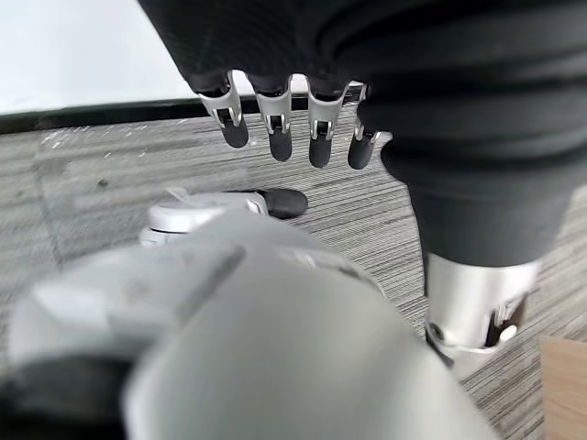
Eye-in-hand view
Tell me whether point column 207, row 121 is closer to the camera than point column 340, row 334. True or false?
false
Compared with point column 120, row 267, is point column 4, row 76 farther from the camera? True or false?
true
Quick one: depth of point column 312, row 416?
79 mm
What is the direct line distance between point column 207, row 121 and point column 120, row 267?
535 mm
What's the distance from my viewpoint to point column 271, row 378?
86 mm
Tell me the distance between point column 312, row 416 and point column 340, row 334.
27 mm
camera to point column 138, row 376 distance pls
92 mm
